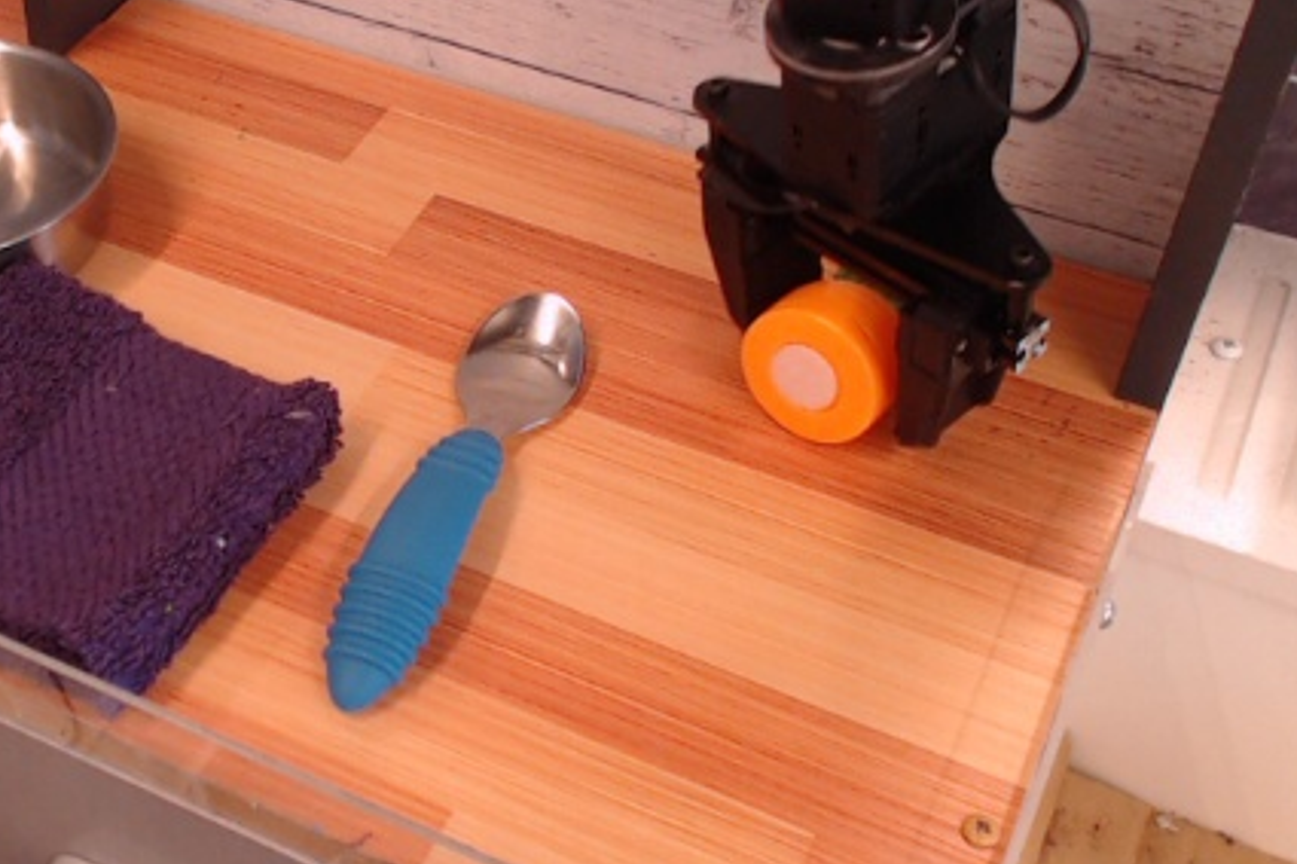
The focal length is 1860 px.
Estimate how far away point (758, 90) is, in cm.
45.4
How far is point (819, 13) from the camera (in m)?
0.387
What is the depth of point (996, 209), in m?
0.413
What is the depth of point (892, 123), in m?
0.400
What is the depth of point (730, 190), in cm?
45.7
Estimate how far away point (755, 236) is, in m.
0.467
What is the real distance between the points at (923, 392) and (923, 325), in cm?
2.3
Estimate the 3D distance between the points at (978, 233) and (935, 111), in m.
0.028
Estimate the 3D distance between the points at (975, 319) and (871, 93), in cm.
5.9
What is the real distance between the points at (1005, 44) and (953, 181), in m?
0.032
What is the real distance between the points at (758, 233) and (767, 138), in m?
0.033
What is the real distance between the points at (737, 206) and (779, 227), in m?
0.026
